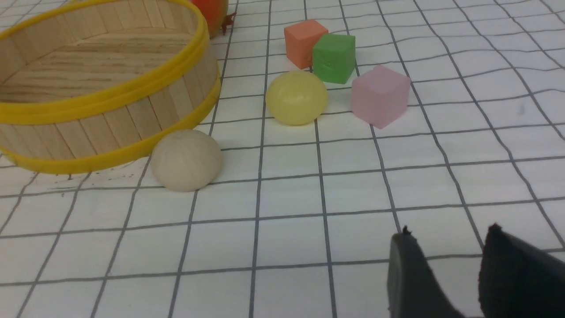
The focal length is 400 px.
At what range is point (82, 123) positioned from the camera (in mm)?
312

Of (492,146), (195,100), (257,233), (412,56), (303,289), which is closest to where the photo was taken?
(303,289)

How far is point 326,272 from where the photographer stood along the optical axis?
0.829ft

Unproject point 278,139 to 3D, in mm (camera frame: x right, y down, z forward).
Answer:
(-11, -24, 352)

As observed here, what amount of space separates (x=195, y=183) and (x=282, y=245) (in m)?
0.09

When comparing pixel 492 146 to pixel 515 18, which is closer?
pixel 492 146

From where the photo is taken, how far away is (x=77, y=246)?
288 mm

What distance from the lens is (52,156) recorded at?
0.33m

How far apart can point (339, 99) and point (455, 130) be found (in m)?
0.11

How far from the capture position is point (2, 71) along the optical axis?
407 mm

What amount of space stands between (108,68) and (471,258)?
15.20 inches

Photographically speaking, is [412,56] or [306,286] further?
[412,56]

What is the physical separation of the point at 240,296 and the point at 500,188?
0.20 m

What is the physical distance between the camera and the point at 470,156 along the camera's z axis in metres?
0.32

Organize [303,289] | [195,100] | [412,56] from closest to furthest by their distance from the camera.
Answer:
[303,289] < [195,100] < [412,56]

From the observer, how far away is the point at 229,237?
279mm

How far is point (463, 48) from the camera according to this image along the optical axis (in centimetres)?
43.1

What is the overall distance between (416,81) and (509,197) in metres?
0.16

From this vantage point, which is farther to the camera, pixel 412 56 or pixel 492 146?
pixel 412 56

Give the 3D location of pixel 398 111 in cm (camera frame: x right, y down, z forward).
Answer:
(9.5, -4.8, 35.3)

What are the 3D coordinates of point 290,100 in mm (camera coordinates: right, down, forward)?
(-1, -58, 350)

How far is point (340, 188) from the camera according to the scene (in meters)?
0.30

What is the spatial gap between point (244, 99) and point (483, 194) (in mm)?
235
